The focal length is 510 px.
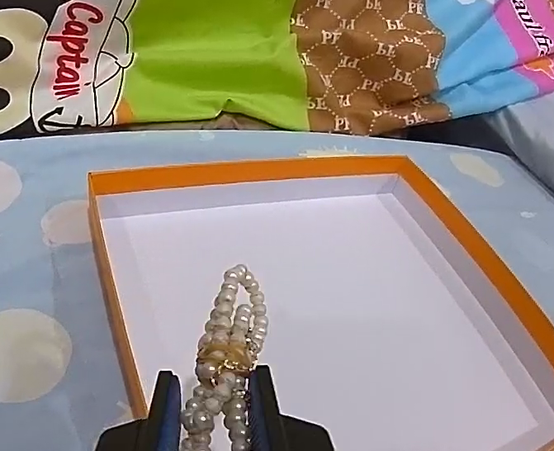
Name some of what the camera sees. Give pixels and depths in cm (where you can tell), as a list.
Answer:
- pearl bracelet (224, 377)
- orange box (501, 287): 26.5 cm

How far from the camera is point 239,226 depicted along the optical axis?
283 mm

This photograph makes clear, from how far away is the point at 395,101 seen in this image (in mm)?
439

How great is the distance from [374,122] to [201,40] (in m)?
0.161

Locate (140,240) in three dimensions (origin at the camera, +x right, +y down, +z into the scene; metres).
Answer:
(-0.070, 0.008, 0.256)

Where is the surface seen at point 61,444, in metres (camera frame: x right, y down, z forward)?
(-0.079, 0.082, 0.165)

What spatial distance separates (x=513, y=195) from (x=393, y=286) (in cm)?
19.2

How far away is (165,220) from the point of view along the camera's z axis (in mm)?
271

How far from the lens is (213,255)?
0.855ft

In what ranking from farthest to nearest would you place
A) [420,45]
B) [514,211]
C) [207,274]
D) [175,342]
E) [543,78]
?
[543,78] > [420,45] > [514,211] > [207,274] > [175,342]

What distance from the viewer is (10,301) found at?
0.206 meters

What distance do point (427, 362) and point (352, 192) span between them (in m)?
0.128

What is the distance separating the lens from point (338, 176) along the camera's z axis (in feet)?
1.042

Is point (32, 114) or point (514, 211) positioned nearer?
point (32, 114)

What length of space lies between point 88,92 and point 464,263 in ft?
0.905

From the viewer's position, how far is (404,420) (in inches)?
8.33

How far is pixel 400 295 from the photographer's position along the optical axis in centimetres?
27.2
